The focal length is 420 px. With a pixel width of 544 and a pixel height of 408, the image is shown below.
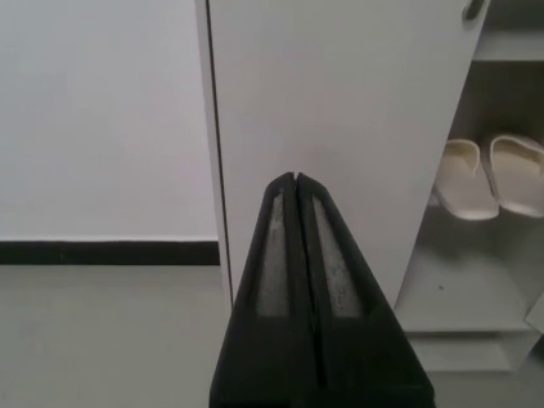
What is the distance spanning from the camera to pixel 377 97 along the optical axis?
0.463 metres

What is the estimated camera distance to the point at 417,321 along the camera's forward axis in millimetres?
769

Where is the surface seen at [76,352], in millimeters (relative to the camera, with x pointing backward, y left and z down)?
(-879, 417, 315)

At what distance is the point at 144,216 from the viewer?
961 mm

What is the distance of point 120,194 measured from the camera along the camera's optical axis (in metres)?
0.919

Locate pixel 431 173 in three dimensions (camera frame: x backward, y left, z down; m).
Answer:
(-0.533, -0.199, -0.039)

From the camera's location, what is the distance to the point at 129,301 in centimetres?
97.0

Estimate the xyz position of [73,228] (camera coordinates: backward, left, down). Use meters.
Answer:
(-0.976, 0.467, 0.058)

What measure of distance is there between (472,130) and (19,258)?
1066 millimetres

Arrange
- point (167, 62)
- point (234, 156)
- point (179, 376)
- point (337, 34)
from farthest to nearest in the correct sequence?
point (179, 376)
point (167, 62)
point (234, 156)
point (337, 34)

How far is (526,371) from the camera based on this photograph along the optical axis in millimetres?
869

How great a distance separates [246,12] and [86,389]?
777mm

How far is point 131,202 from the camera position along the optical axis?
933 millimetres

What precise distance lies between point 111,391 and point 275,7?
771mm

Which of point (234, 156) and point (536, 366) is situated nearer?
point (234, 156)

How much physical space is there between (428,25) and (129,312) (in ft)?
2.735

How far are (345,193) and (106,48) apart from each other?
0.489 metres

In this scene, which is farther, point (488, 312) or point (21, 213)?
point (21, 213)

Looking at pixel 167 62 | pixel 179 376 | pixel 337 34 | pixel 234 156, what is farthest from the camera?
pixel 179 376

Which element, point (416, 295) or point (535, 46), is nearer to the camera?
point (535, 46)

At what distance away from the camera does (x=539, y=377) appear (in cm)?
85.9

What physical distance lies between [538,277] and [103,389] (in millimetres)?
844

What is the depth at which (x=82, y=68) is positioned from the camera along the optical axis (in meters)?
0.739
